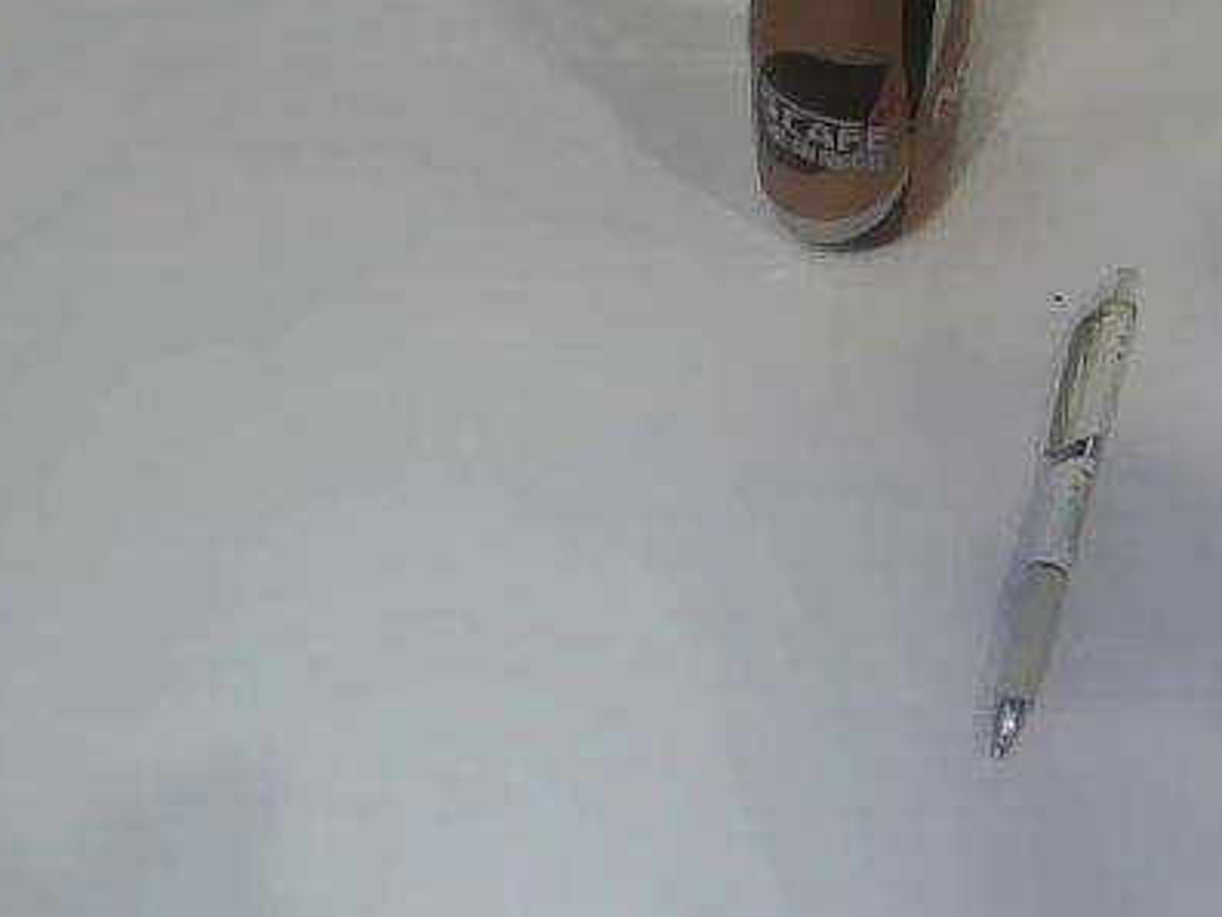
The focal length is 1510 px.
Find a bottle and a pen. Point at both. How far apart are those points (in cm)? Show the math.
Bottle: at (857, 72), depth ≈ 37.1 cm
Pen: at (1103, 340), depth ≈ 42.8 cm
Difference across the image ≈ 9.2 cm
Depth difference = 42.8 − 37.1 = 5.7 cm
Distance = √(difference across the image² + depth difference²) = √(9.2² + 5.7²) = 10.8 cm
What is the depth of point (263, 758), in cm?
42.5
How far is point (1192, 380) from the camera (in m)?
0.432
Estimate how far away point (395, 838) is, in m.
0.416
